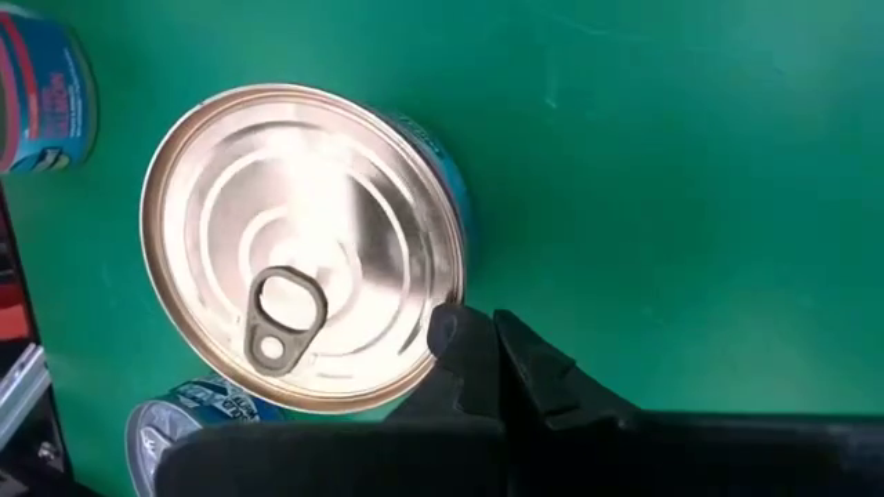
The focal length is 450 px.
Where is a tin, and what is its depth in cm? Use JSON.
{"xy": [305, 205], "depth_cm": 11.6}
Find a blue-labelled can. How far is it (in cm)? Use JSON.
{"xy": [50, 115], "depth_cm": 21.5}
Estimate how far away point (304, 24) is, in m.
0.166
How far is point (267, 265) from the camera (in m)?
0.123
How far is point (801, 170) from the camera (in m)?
0.108
